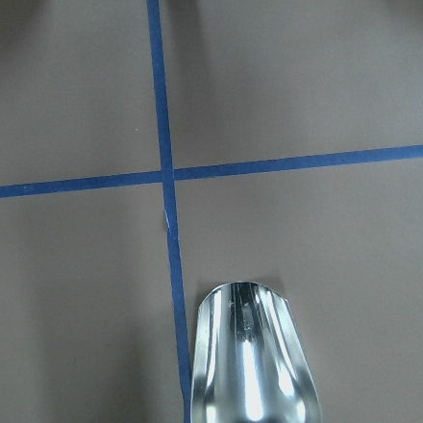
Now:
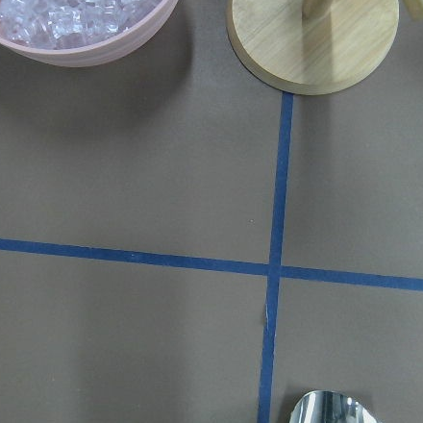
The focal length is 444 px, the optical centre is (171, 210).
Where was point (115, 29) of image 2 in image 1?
out of view
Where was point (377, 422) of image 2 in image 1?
[284, 301]
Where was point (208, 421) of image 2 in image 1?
[128, 333]
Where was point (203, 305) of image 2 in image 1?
[104, 223]
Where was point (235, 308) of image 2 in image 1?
[135, 219]
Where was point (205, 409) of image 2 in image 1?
[123, 322]
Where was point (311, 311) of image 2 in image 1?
[210, 208]
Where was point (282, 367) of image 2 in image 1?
[190, 268]
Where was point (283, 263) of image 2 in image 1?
[175, 167]
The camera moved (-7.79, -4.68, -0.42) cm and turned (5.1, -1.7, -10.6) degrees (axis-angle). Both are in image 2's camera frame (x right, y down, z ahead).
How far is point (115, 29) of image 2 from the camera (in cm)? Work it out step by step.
Same point in image 1: out of view, so can't triangulate
Depth by eye ≈ 35.4 cm
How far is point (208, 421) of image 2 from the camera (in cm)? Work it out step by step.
Same point in image 1: (128, 333)
Lens distortion: small
Without the rotation = (128, 333) rotated by (-5.1, 1.7, 10.6) degrees = (114, 367)
Shift in x = 114 − 208 = -94 px
Pixels from centre = 114 − 171 = -57 px
Depth = (focal length × move right − pixels from centre × move ahead) / shift = (444 × (-7.79) − (-57) × (-0.42)) / (-94) = (-3458.76 − 23.94) / (-94) = -3482.7 / (-94) = 37.0 cm
